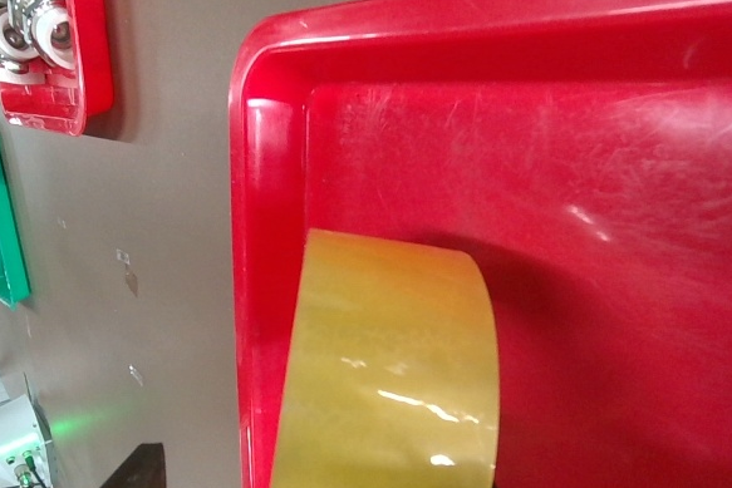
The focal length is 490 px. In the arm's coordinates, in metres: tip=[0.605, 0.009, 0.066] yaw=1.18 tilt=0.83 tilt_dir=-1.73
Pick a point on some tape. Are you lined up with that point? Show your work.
Tape: pixel (378, 407)
Where the gripper would land if lowered vertically: (435, 387)
Offset right in the picture ≈ 0.042 m, after correcting for the viewing angle (in raw pixels, the point is left of the landing spot)
Offset up in the picture ≈ 0.044 m, after correcting for the viewing angle (in raw pixels, the point is below the landing spot)
Picture right, in the arm's axes = (cos(yaw), sin(yaw)) = (cos(1.18), sin(1.18)) = (0.381, 0.925)
Picture up, in the arm's axes = (-sin(yaw), cos(yaw)) = (-0.925, 0.381)
Move = offset right × picture right + offset up × picture up = 0.042 × (0.381, 0.925) + 0.044 × (-0.925, 0.381) = (-0.025, 0.056) m
Goal = tip + move = (0.605, 0.009) + (-0.025, 0.056) = (0.580, 0.065) m
Distance to move = √((-0.025)² + 0.056²) = 0.061 m
Lined up (within 0.02 m)? 0.061 ≥ 0.02, so no
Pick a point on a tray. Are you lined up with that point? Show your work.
Tray: pixel (566, 230)
Where the gripper would land if lowered vertically: (435, 387)
Offset right in the picture ≈ 0.048 m
Offset up in the picture ≈ 0.075 m
Picture right, in the arm's axes = (cos(yaw), sin(yaw)) = (cos(1.18), sin(1.18)) = (0.381, 0.925)
Picture up, in the arm's axes = (-sin(yaw), cos(yaw)) = (-0.925, 0.381)
Move = offset right × picture right + offset up × picture up = 0.048 × (0.381, 0.925) + 0.075 × (-0.925, 0.381) = (-0.051, 0.073) m
Goal = tip + move = (0.605, 0.009) + (-0.051, 0.073) = (0.554, 0.082) m
Distance to move = √((-0.051)² + 0.073²) = 0.089 m
Lined up (within 0.02 m)? 0.089 ≥ 0.02, so no
